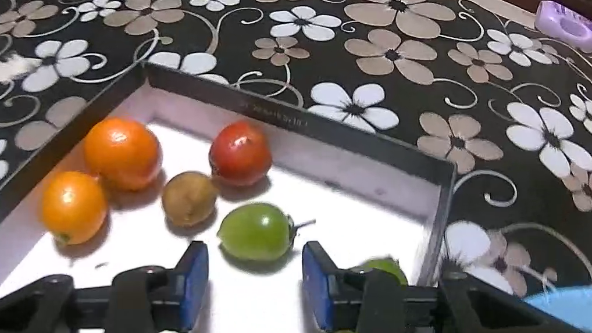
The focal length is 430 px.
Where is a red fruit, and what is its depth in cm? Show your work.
Location: (241, 153)
Opposite edges: (224, 127), (255, 184)
Apparent size = sqrt((255 - 224)^2 + (184 - 127)^2) = 65 px
Actual size: about 3.1 cm
Depth = focal length * actual size / apparent size = 430 * 3.1 / 65 = 20.5 cm
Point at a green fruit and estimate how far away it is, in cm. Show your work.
Location: (255, 233)
Opposite edges: (222, 221), (292, 249)
Apparent size = sqrt((292 - 222)^2 + (249 - 221)^2) = 75 px
Actual size: about 3.2 cm
Depth = focal length * actual size / apparent size = 430 * 3.2 / 75 = 18.3 cm
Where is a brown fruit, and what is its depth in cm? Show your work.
Location: (190, 199)
Opposite edges: (180, 173), (200, 228)
Apparent size = sqrt((200 - 180)^2 + (228 - 173)^2) = 59 px
Actual size: about 2.7 cm
Depth = focal length * actual size / apparent size = 430 * 2.7 / 59 = 19.7 cm
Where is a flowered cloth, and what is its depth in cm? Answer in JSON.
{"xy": [393, 45], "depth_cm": 32.0}
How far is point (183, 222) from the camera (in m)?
0.194
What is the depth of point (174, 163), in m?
0.231
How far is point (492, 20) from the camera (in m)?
0.357
